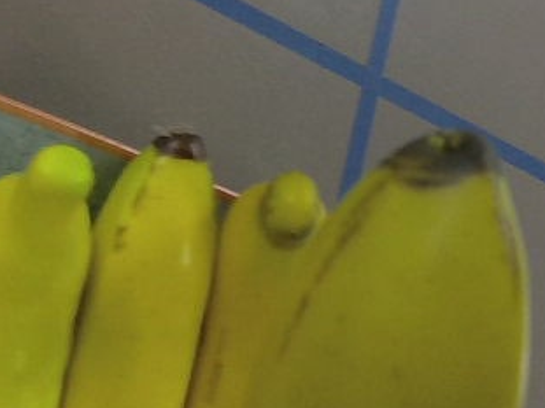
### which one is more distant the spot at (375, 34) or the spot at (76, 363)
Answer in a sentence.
As for the spot at (375, 34) and the spot at (76, 363), the farther away is the spot at (375, 34).

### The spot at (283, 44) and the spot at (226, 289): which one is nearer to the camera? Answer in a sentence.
When the spot at (283, 44) and the spot at (226, 289) are compared by distance to the camera, the closer is the spot at (226, 289).

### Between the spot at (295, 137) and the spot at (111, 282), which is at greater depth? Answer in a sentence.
Comparing the spot at (295, 137) with the spot at (111, 282), the object at greater depth is the spot at (295, 137).

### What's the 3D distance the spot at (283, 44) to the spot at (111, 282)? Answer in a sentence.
The actual distance between the spot at (283, 44) and the spot at (111, 282) is close to 17.0 cm.

